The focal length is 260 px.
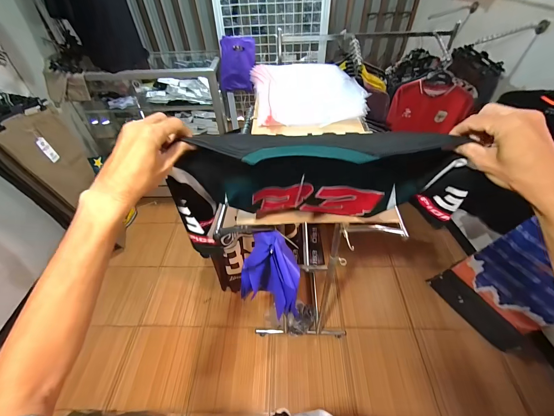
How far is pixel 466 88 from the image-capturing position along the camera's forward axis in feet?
4.503

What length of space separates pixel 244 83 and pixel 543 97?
1.441 meters

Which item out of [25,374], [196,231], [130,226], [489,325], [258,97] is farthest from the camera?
[130,226]

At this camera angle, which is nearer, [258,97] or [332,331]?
[258,97]

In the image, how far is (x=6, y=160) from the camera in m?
1.135

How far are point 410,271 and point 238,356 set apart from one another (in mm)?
1164

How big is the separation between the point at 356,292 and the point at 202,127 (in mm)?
1464

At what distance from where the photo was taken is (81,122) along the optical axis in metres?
1.693

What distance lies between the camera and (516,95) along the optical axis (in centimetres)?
117.8

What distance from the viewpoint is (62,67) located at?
1.362m

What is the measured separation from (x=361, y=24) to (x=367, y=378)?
264.2 cm

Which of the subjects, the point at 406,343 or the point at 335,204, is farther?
the point at 406,343

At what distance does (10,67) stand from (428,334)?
260.5 centimetres

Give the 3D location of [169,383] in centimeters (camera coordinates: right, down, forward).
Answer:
(-53.9, 87.9, 130.5)

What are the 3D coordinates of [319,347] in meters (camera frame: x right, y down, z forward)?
(0.231, 0.753, 1.406)

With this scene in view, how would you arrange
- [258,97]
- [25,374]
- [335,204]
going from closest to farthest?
[25,374] → [335,204] → [258,97]

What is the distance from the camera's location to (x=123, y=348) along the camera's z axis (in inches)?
55.97

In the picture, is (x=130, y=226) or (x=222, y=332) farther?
(x=130, y=226)

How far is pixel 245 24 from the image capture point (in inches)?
57.24

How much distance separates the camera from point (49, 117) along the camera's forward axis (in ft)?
4.153

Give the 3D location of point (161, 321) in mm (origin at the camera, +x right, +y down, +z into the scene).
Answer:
(-671, 658, 1515)

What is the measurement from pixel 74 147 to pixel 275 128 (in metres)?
1.180

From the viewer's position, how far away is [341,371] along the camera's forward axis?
4.349ft
